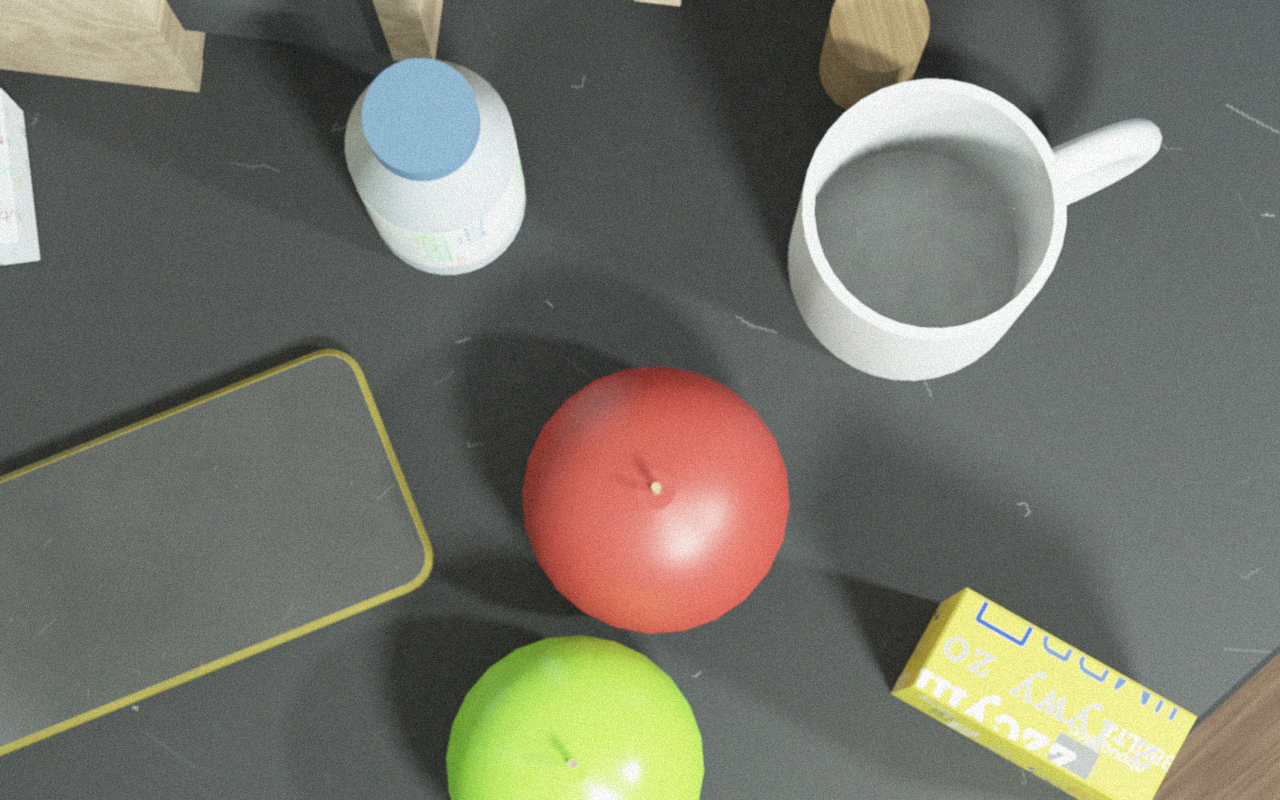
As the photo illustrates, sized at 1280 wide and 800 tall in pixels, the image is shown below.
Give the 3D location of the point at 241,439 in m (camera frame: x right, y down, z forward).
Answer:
(-0.115, 0.011, 1.030)

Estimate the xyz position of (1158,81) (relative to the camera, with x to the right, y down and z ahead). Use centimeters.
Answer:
(15.3, -9.4, 104.9)

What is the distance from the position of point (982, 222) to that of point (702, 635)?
0.478 ft

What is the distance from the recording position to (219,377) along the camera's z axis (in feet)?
3.412

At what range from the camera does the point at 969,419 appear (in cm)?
103.8

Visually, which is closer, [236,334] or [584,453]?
[584,453]

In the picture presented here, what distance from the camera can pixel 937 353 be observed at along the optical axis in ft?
3.200

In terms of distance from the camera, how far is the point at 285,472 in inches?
40.51

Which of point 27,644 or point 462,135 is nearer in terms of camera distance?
point 462,135

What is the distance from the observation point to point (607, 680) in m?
0.973

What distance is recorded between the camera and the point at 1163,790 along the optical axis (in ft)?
5.981

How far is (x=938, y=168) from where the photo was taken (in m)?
1.042

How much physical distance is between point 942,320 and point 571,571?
140 mm

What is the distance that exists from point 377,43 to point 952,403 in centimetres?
19.7

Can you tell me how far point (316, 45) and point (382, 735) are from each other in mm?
202

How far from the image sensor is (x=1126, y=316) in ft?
3.417

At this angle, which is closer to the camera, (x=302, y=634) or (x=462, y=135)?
(x=462, y=135)
